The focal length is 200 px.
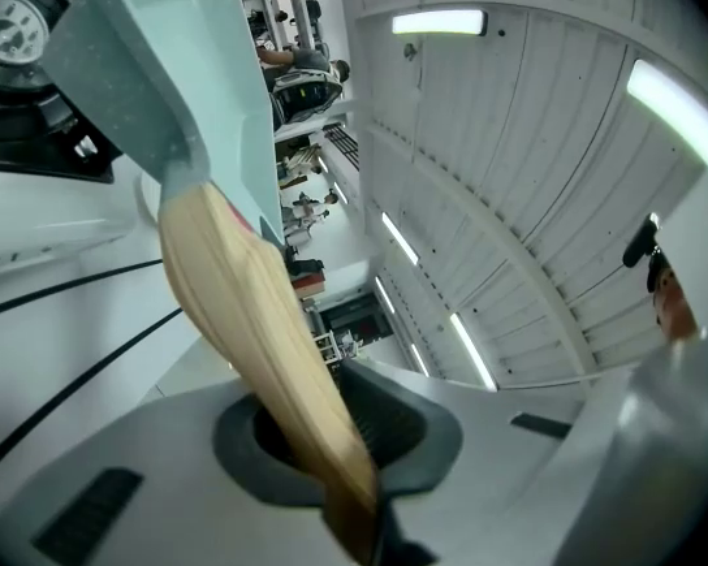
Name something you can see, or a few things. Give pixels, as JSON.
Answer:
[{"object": "pan", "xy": [173, 52]}, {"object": "handle", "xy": [258, 324]}, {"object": "burner", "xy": [4, 25]}]

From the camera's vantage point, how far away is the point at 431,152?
2.265 metres

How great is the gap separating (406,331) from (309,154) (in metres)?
5.143

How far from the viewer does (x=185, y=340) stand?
205 millimetres

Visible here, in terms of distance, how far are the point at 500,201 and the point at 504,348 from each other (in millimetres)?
1891

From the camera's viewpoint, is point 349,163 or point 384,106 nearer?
point 384,106

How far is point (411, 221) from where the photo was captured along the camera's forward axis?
11.510 feet

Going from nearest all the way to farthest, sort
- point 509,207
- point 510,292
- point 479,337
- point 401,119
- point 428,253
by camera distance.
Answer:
point 509,207 < point 510,292 < point 401,119 < point 479,337 < point 428,253

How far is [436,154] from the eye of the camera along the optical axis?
2.195 meters

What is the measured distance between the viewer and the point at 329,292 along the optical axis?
5.156 meters

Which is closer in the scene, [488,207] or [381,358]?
[488,207]

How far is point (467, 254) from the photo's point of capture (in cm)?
251.1

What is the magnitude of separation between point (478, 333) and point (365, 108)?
4.233 meters

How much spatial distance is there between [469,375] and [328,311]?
3605 mm

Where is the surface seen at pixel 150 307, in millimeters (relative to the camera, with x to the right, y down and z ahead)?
(-231, 34, 157)

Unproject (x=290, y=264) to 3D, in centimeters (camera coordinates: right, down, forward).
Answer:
(-138.6, -39.5, 416.5)

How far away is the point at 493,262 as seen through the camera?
2.123m

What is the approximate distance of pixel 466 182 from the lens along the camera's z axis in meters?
2.000
